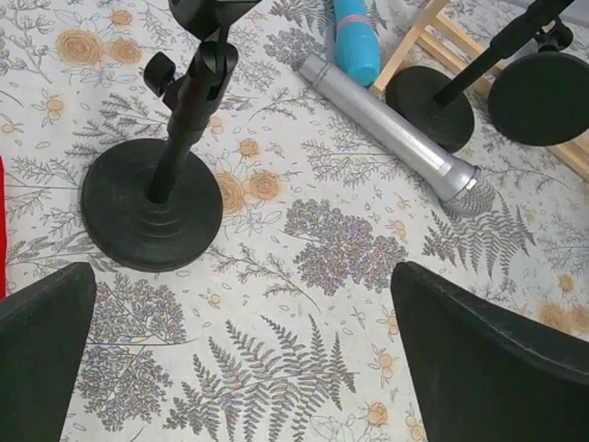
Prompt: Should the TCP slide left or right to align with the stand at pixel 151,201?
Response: left

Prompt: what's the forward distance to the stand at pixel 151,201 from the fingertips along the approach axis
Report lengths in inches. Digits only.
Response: 6.7

